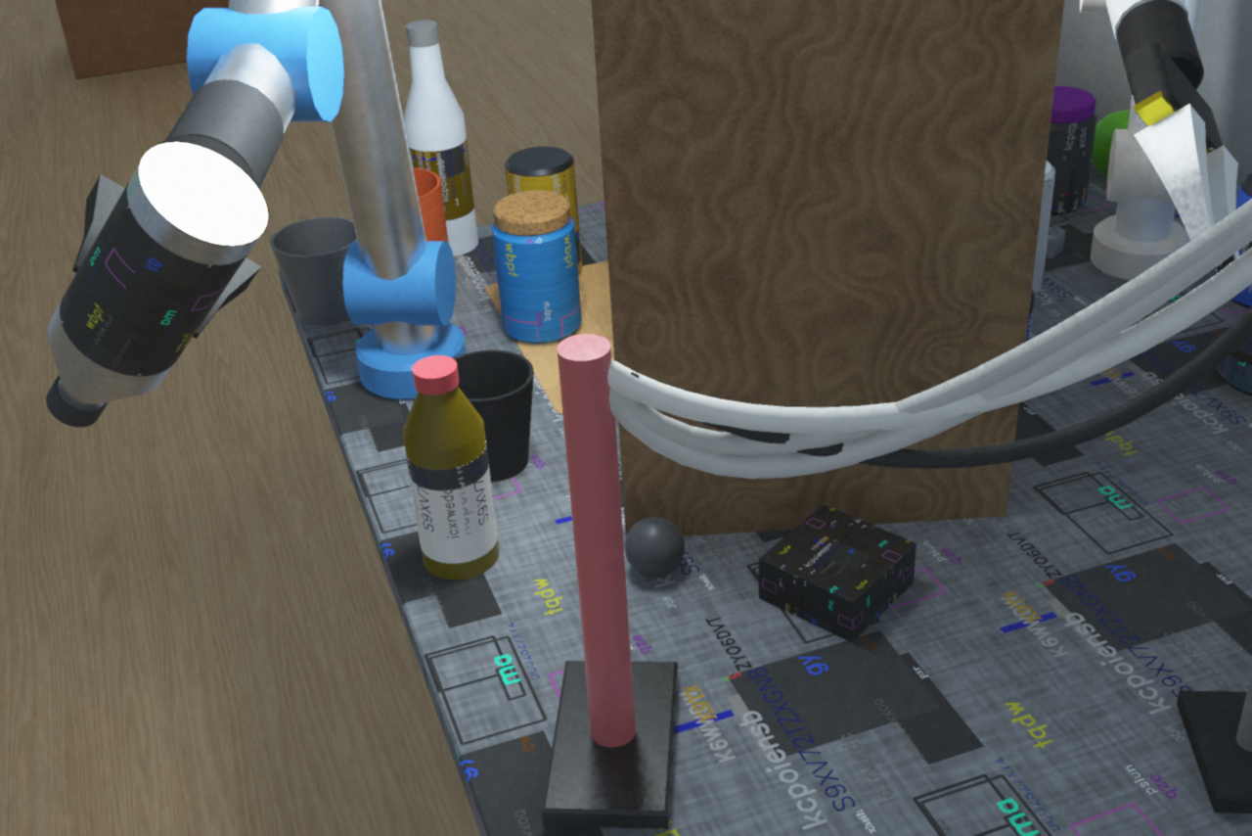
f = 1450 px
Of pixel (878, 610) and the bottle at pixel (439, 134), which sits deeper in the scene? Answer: the bottle at pixel (439, 134)
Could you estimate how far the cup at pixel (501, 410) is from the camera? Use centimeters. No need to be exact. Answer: around 110 centimetres
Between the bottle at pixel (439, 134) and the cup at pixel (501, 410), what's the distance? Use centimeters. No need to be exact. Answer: around 43 centimetres
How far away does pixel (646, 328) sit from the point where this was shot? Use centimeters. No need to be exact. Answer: around 97 centimetres
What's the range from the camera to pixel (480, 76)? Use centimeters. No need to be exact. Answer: around 382 centimetres
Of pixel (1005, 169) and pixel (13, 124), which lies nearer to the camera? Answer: pixel (1005, 169)
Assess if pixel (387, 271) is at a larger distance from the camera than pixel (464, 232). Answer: no
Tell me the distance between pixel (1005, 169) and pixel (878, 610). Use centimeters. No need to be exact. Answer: around 30 centimetres
